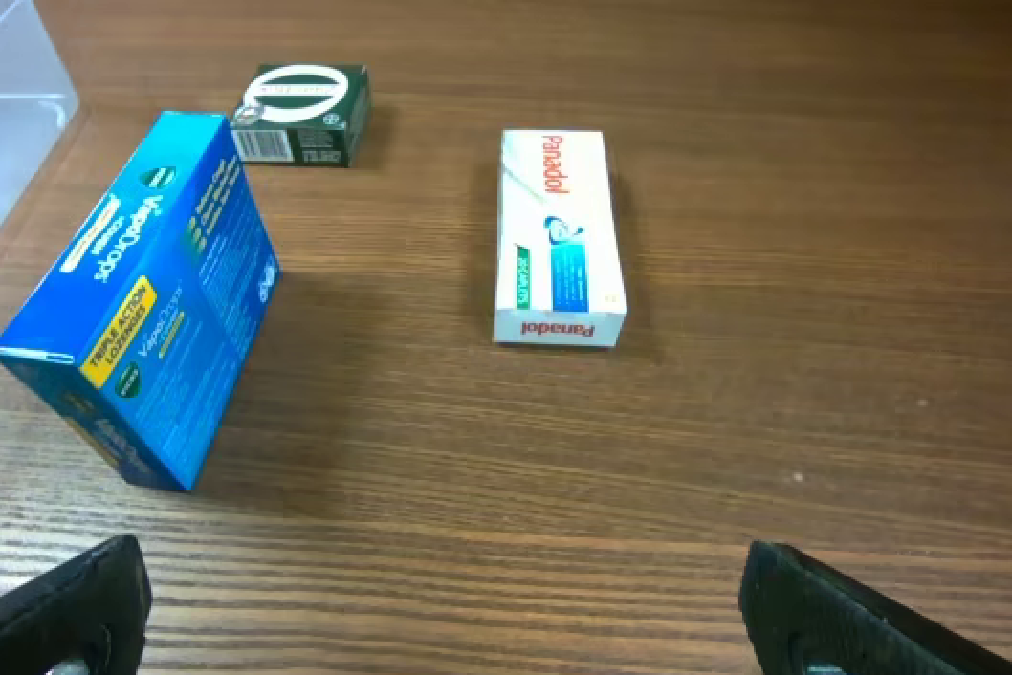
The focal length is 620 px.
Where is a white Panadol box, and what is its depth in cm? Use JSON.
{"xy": [563, 306], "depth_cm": 24.0}
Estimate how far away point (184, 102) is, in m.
0.373
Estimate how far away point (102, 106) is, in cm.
37.2
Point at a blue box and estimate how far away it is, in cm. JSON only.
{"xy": [125, 343], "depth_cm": 17.5}
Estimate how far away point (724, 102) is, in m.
0.369
